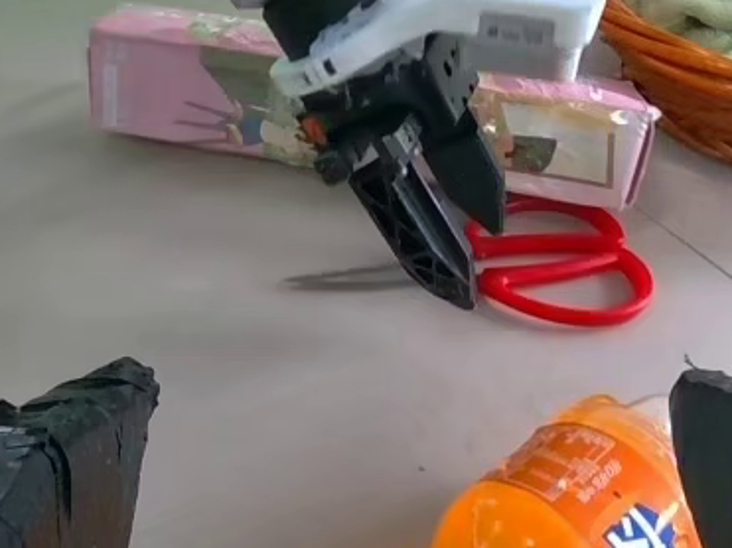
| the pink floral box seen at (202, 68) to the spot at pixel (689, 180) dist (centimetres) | 25.9 |
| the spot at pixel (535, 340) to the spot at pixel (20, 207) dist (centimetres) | 24.4 |
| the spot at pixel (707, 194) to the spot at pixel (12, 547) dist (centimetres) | 42.1 |
